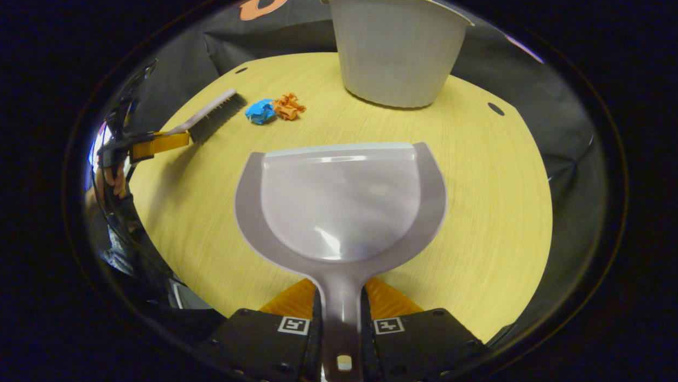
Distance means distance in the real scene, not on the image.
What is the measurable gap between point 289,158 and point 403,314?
0.20 meters

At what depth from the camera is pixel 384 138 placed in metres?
0.24

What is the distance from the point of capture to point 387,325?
0.202ft

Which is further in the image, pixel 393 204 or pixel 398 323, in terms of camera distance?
pixel 393 204

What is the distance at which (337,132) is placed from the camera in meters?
0.25

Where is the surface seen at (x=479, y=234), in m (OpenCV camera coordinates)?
(0.172, 0.054, 0.162)

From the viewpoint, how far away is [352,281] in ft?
0.39

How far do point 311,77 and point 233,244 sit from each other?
0.42 m

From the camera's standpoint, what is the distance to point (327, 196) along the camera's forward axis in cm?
18.8

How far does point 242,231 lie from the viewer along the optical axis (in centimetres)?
14.1

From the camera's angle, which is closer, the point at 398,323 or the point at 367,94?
the point at 398,323

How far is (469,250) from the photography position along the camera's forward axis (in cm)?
15.6

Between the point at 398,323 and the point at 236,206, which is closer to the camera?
the point at 398,323

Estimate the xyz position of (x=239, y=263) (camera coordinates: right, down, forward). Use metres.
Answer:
(-0.125, 0.098, 0.179)

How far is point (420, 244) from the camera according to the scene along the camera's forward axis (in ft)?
0.43

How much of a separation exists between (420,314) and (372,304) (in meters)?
0.04

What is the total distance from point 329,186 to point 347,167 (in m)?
0.03

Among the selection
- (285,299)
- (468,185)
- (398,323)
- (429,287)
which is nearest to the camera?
(398,323)

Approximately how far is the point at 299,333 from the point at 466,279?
18.9 centimetres

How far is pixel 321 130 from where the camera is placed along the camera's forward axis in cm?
25.7

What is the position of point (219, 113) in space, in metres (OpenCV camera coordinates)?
(-0.252, -0.196, 0.284)

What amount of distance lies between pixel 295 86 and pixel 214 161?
0.25 metres

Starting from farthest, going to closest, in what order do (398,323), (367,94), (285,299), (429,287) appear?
(367,94) → (429,287) → (285,299) → (398,323)
